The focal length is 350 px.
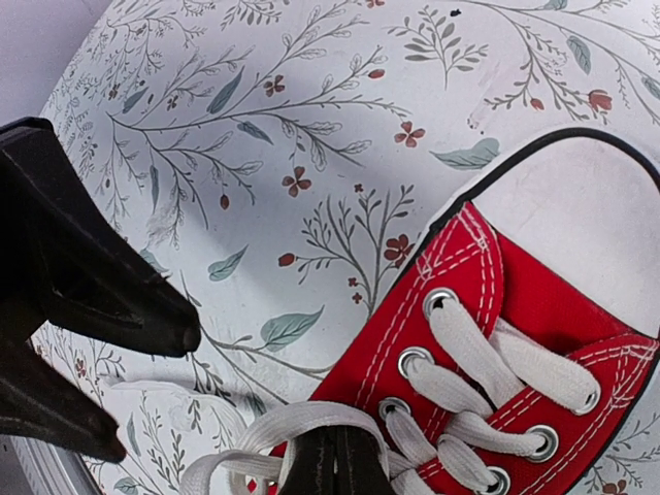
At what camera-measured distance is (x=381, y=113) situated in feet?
0.487

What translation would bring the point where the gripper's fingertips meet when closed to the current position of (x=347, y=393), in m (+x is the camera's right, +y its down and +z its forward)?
(0.003, -0.011, 0.000)

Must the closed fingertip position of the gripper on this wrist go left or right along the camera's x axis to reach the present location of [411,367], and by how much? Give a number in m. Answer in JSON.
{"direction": "right", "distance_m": 0.019}

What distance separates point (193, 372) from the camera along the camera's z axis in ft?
0.532

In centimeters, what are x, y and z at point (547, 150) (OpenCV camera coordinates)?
(5.7, -2.5, 7.9)

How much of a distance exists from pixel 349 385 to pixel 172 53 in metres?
0.268

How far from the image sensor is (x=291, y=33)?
181 mm

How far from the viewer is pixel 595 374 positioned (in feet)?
0.210

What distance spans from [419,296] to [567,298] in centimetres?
3.8

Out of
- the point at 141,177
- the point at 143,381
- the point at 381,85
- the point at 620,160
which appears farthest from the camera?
the point at 141,177

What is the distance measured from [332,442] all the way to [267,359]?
0.076 meters

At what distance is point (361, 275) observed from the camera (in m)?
0.138

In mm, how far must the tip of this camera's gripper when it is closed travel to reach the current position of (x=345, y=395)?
10

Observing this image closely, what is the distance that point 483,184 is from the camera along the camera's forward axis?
90 millimetres

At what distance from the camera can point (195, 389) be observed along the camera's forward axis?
159mm

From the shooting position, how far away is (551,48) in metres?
0.121

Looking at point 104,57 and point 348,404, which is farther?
point 104,57

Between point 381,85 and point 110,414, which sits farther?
point 110,414

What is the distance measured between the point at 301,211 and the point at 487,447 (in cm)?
11.7

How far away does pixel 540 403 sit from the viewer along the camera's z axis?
6.8 cm

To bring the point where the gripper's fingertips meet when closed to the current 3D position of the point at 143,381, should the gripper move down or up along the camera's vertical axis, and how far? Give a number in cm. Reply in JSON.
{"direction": "down", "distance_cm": 2.7}

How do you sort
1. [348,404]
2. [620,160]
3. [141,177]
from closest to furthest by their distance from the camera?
1. [620,160]
2. [348,404]
3. [141,177]

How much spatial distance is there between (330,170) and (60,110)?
39.2 cm

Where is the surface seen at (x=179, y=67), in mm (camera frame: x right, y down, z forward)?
(-111, -131, 220)

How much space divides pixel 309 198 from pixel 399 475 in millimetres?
114

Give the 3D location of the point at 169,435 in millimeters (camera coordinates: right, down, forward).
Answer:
(-90, 105, 161)

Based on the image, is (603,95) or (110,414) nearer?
(603,95)
